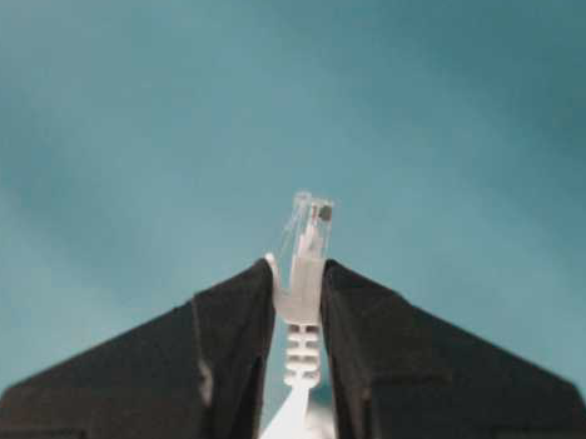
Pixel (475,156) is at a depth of 232 millimeters.
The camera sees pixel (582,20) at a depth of 228 millimeters.
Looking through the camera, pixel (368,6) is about 240 millimeters away.
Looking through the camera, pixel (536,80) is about 230 millimeters away.
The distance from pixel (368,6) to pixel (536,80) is 53 millimeters.
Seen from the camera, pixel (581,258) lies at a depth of 225 millimeters.
